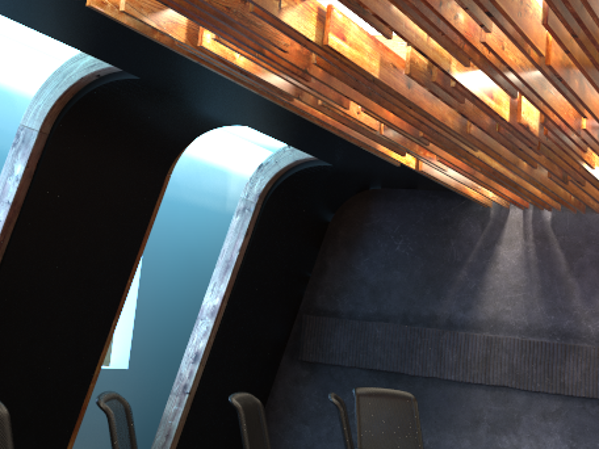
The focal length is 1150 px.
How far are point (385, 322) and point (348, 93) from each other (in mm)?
5258

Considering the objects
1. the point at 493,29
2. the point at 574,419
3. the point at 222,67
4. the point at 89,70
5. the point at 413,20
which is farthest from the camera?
the point at 574,419

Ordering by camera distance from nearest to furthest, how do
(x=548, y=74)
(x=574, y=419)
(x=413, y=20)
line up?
(x=413, y=20), (x=548, y=74), (x=574, y=419)

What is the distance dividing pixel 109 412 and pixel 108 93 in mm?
3496

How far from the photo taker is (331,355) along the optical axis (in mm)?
11787

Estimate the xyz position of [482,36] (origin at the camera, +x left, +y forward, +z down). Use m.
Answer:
(-0.83, 5.20, -0.85)

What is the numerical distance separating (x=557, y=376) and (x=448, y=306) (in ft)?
3.85

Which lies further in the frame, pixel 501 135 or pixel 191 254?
pixel 191 254

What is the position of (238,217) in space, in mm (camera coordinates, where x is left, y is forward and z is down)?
(557, 10563, -72)

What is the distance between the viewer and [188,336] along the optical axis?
1193cm

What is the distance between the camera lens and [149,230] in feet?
29.8

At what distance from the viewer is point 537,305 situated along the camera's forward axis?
1106 cm

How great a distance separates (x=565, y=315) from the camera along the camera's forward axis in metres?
11.0

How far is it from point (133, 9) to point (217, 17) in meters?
0.42

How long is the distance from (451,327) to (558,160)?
3424 millimetres

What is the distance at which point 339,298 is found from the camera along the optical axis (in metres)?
11.9

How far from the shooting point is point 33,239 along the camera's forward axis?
780 cm

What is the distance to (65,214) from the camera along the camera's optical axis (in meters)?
8.02

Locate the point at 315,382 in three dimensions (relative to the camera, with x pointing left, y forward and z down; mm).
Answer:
(-150, 11845, 1539)

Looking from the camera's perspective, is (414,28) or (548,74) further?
(548,74)

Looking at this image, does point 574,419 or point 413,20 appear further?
point 574,419

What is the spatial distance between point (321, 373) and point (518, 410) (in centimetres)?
196

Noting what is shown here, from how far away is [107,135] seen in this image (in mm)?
8090
